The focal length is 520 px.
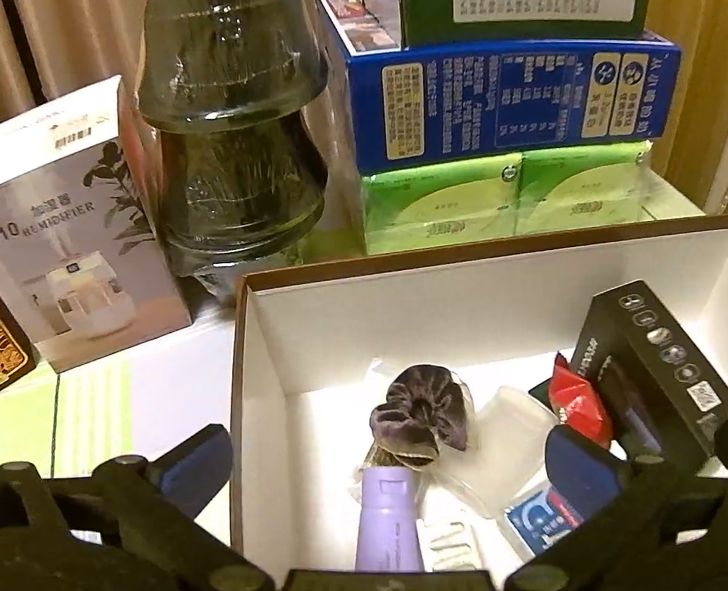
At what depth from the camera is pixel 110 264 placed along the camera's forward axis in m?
0.343

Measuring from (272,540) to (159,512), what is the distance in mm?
174

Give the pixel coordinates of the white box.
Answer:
(269, 350)

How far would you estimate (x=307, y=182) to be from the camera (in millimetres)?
362

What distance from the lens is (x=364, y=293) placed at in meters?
0.297

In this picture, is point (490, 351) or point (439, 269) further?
point (490, 351)

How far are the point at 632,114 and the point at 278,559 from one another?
41.4 centimetres

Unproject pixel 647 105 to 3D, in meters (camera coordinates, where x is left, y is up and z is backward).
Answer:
(-0.237, 0.162, -0.369)

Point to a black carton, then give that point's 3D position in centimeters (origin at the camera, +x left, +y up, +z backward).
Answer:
(658, 378), at (-16.2, -4.5, -25.0)

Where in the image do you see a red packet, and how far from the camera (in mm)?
(578,405), 281 mm

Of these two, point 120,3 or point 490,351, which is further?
point 120,3

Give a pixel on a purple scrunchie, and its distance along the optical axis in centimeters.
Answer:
(425, 416), 27.3 centimeters

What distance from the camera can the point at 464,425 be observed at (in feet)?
0.894

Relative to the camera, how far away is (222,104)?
0.898ft

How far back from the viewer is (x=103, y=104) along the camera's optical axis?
30.8cm

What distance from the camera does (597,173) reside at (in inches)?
15.67

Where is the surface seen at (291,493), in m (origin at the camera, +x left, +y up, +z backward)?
(0.045, -0.120, -0.298)

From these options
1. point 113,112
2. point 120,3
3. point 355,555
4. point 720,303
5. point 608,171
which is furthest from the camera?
point 120,3

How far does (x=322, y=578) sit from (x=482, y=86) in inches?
13.66

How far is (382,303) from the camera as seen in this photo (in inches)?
11.94

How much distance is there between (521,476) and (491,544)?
0.146 feet
